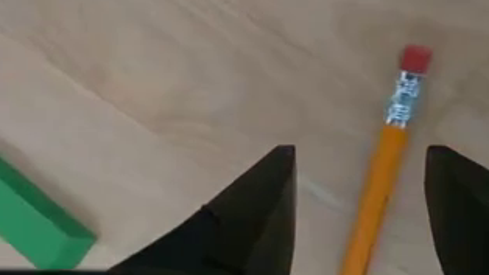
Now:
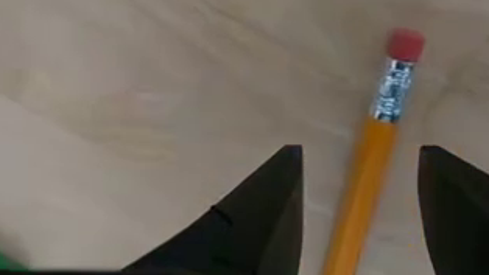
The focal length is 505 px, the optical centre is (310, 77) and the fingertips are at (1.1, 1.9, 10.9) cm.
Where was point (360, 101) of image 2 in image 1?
[375, 107]
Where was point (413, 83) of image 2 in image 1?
[421, 92]
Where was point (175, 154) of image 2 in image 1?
[220, 145]
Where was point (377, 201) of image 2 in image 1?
[390, 198]
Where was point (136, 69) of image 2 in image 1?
[193, 72]
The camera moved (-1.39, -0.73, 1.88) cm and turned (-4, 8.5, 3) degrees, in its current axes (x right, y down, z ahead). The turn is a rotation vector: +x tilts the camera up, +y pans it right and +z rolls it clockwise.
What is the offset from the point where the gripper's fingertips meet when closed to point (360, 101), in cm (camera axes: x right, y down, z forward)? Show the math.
In image 1: (375, 107)
Lens distortion: small
Without the rotation = (375, 107) rotated by (4, -8.5, -3) degrees = (300, 70)
Disparity in x = 300 − 360 = -60 px
Pixels from centre = 300 − 310 = -10 px
Depth = (focal length × move right − pixels from centre × move ahead) / disparity = (505 × (-1.39) − (-10) × 1.88) / (-60) = (-701.95 − (-18.8)) / (-60) = -683.15 / (-60) = 11.4 cm
Right of the camera = (x − centre x) × depth / focal length = (360 − 310) × 11.4 / 505 = 1.1 cm
Down from the camera = (y − centre y) × depth / focal length = (101 − 77) × 11.4 / 505 = 0.5 cm
Offset = (right, down, depth) − fingertips = (1.1, 0.5, 11.4) − (1.1, 1.9, 10.9) = (0.0, -1.4, 0.5) cm
Is that point where the fingertips would close? maybe
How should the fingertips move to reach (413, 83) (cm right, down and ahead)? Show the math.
In image 1: (421, 92)
Lens distortion: small
Without the rotation = (421, 92) rotated by (4, -8.5, -3) degrees = (344, 53)
Disparity in x = 344 − 413 = -69 px
Pixels from centre = 344 − 310 = 34 px
Depth = (focal length × move right − pixels from centre × move ahead) / disparity = (505 × (-1.39) − 34 × 1.88) / (-69) = (-701.95 − 63.92) / (-69) = -765.87 / (-69) = 11.1 cm
Right of the camera = (x − centre x) × depth / focal length = (413 − 310) × 11.1 / 505 = 2.3 cm
Down from the camera = (y − centre y) × depth / focal length = (83 − 77) × 11.1 / 505 = 0.1 cm
Offset = (right, down, depth) − fingertips = (2.3, 0.1, 11.1) − (1.1, 1.9, 10.9) = (1.2, -1.8, 0.2) cm
Is that point where the fingertips would close? maybe
